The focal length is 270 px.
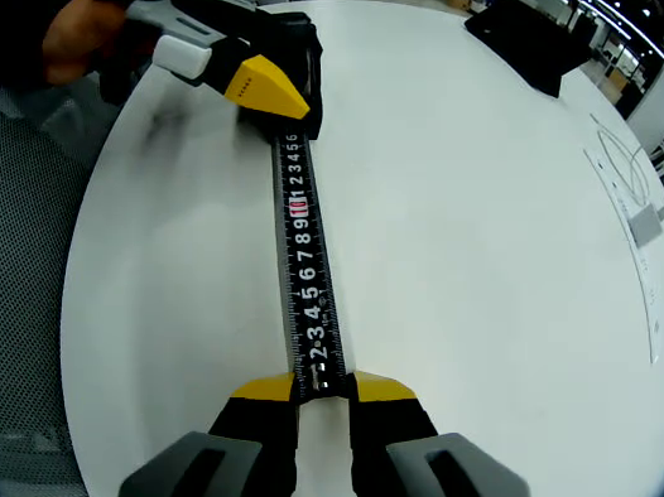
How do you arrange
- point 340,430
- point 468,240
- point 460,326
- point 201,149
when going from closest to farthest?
1. point 340,430
2. point 460,326
3. point 468,240
4. point 201,149

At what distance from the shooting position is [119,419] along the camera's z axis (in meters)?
0.101

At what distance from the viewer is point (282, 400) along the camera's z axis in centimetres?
7.9

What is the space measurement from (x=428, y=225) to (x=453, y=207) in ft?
0.086

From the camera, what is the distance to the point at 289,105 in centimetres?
13.5

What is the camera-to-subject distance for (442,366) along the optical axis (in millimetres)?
127

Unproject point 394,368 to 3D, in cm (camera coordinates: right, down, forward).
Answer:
(3.3, 6.2, 12.7)

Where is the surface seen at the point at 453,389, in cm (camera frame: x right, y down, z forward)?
(6.8, 7.7, 12.2)

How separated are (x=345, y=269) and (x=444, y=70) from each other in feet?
0.907

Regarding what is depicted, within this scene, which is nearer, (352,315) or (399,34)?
(352,315)

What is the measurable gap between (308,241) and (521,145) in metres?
0.234

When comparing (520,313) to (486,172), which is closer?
(520,313)

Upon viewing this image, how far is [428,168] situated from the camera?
179 millimetres

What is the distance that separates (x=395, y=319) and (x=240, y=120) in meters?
0.189

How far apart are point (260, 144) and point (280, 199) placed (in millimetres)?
67

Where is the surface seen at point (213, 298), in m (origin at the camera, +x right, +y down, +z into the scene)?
(-0.065, 0.028, 0.137)

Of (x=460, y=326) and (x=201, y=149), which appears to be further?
(x=201, y=149)

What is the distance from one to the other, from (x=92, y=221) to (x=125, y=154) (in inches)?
2.79

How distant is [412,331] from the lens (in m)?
0.135

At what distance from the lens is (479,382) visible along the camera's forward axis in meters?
0.123

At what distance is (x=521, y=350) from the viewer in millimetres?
130

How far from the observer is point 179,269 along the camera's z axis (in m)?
0.143

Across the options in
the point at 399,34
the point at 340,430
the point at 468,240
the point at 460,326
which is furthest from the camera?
the point at 399,34
